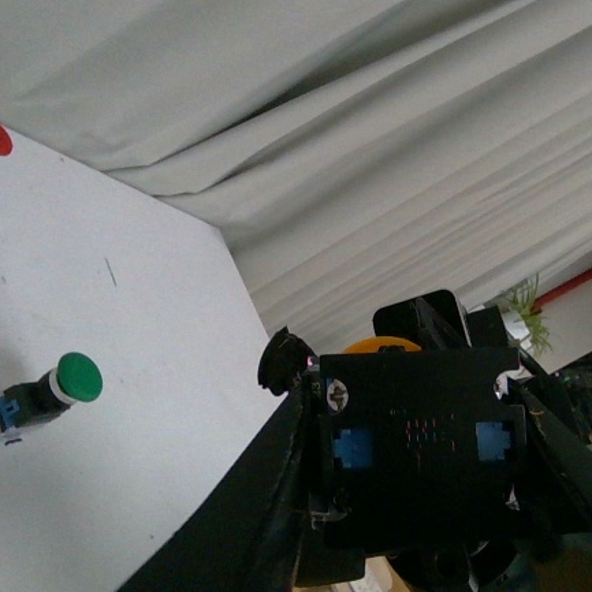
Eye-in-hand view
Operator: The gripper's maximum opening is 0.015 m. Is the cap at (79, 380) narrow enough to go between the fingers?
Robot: no
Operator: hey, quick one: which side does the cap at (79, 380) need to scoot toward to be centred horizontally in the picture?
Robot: right
